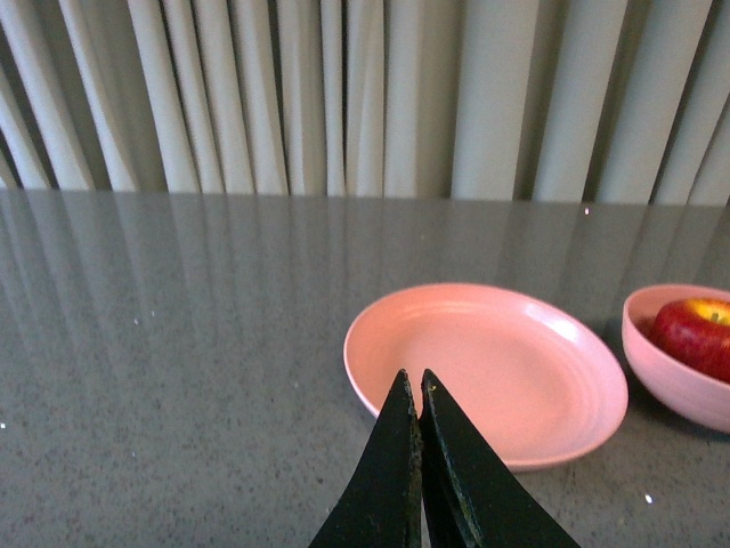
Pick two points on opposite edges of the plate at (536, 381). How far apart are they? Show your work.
Physical size ≈ 19.5 cm
Edge pixels: (357, 317), (619, 423)
Size in pixels = √((619 - 357)² + (423 - 317)²) = 283 px
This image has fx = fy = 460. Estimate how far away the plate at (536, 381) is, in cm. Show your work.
Distance = focal length · physical size / size in pixels = 460 · 19.5 / 283 = 31.7 cm
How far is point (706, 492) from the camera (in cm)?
26.7
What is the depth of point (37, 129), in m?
0.714
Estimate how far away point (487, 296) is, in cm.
41.6
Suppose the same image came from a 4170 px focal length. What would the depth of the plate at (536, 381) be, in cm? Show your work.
Distance = focal length · physical size / size in pixels = 4170 · 19.5 / 283 = 287.3 cm
